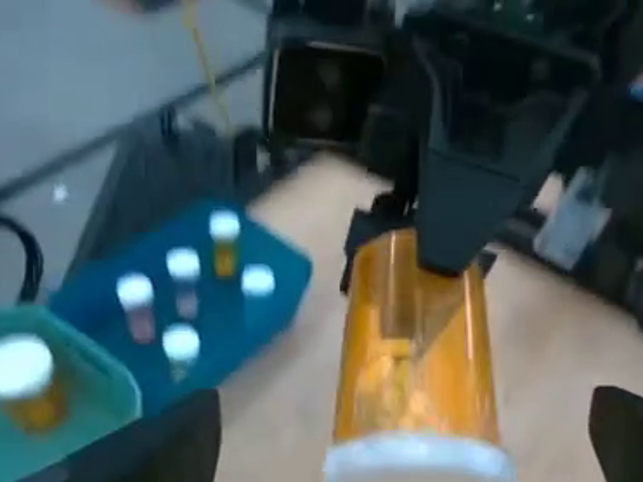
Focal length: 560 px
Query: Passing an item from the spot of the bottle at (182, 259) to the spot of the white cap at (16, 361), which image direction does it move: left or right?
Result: Left.
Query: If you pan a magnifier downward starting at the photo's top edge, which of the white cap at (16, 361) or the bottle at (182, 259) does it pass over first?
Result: The bottle.
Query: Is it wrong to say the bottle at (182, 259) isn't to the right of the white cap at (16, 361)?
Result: Yes.
